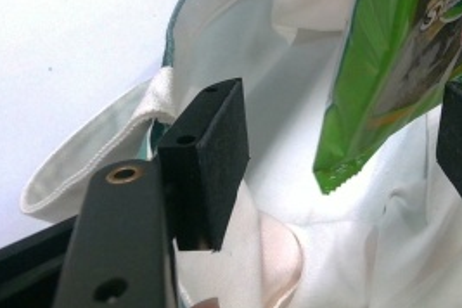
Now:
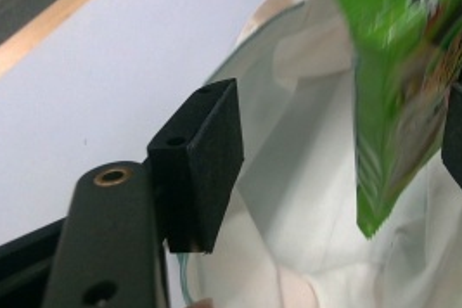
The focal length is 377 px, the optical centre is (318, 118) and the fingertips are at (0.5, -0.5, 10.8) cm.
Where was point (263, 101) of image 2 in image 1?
[258, 39]
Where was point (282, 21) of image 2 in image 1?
out of view
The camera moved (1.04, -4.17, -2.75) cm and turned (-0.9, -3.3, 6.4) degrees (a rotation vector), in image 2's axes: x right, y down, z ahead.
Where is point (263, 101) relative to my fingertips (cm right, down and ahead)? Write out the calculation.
Match in image 1: (258, 39)
Lens distortion: small
With the camera's turn undone = (258, 39) rotated by (0.9, 3.3, -6.4) degrees = (271, 39)
Parallax in y = 39 - 101 = -62 px
Pixels from centre = 39 - 118 = -79 px
Depth = (focal length · move down - pixels from centre · move ahead) / parallax = (377 · (-4.17) - (-79) · (-2.75)) / (-62) = (-1572.09 - 217.25) / (-62) = -1789.34 / (-62) = 28.9 cm
Right of the camera = (x - centre x) · depth / focal length = (263 - 318) · 28.9 / 377 = -4.2 cm
Down from the camera = (y - centre y) · depth / focal length = (101 - 118) · 28.9 / 377 = -1.3 cm
Offset = (right, down, depth) - fingertips = (-4.2, -1.3, 28.9) - (0.5, -0.5, 10.8) = (-4.7, -0.8, 18.1) cm
Is that point where the fingertips would close? no
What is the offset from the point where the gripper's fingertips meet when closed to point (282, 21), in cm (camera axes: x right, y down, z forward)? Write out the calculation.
Match in image 1: out of view, so can't triangulate
Estimated depth ≈ 23.8 cm
Right of the camera = (x - centre x) · depth / focal length = (282 - 318) · 23.8 / 377 = -2.3 cm
Down from the camera = (y - centre y) · depth / focal length = (21 - 118) · 23.8 / 377 = -6.1 cm
Offset = (right, down, depth) - fingertips = (-2.3, -6.1, 23.8) - (0.5, -0.5, 10.8) = (-2.8, -5.6, 13.0) cm
Is that point where the fingertips would close? no
